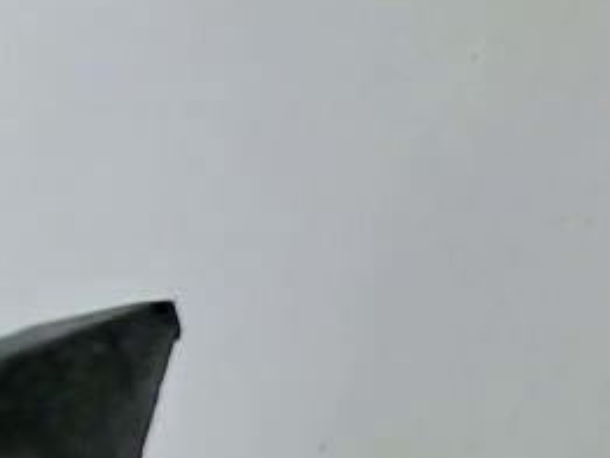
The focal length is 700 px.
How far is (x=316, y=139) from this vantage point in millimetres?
150

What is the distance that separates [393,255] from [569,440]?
46 millimetres

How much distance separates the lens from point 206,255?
151 millimetres

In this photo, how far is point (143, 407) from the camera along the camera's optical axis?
0.309 ft

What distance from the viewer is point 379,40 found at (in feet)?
0.50

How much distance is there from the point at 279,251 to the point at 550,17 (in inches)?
2.72

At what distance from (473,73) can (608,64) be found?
2.6cm

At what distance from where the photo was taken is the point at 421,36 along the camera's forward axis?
0.15m

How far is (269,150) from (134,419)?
7.7 centimetres

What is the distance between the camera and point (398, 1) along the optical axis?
15.5cm

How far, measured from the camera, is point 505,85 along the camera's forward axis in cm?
13.3

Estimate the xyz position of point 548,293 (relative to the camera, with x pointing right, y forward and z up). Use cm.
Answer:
(4.0, 11.2, -1.0)

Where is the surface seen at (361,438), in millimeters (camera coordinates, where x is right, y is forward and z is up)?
(9, 115, -35)

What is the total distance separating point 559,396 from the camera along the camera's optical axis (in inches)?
4.08

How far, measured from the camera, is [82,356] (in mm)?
82

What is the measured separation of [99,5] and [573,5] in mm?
133

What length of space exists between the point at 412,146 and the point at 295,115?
30mm

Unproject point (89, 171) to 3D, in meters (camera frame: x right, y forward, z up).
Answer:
(-0.051, 0.182, 0.013)
